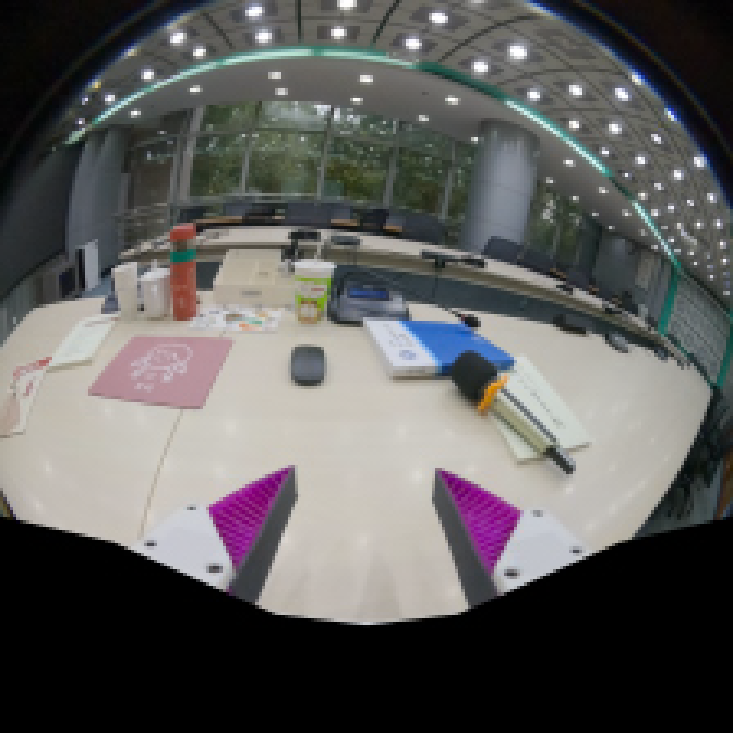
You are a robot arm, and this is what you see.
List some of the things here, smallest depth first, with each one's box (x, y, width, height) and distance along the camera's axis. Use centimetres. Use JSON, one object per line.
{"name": "pink mouse pad", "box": [88, 337, 144, 72], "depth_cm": 40.1}
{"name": "microphone", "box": [452, 350, 124, 124], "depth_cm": 44.4}
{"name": "black computer mouse", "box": [291, 344, 33, 42], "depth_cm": 47.6}
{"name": "red bottle", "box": [170, 223, 26, 98], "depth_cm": 48.1}
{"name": "white mug", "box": [141, 268, 29, 49], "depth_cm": 50.7}
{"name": "blue and white book", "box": [363, 317, 151, 59], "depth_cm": 55.3}
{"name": "white and green cup", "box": [295, 259, 39, 65], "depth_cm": 56.2}
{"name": "sticker sheet", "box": [190, 304, 95, 30], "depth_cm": 61.3}
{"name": "microphone", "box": [281, 229, 40, 33], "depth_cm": 68.6}
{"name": "beige storage box", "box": [213, 249, 82, 59], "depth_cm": 69.8}
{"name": "microphone", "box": [422, 249, 62, 19], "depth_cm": 175.8}

